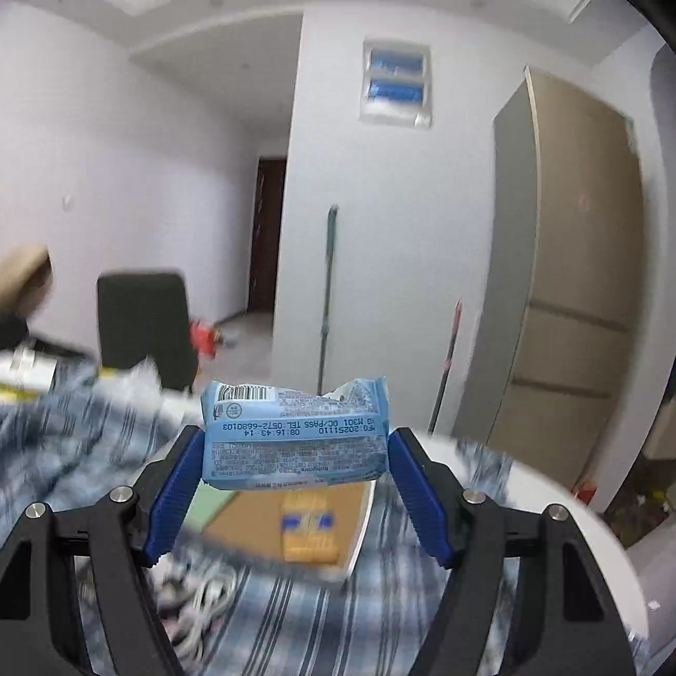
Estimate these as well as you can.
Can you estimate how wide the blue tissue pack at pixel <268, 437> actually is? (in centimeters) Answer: 3.6 cm
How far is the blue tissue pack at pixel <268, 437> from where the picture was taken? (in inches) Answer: 4.3 in
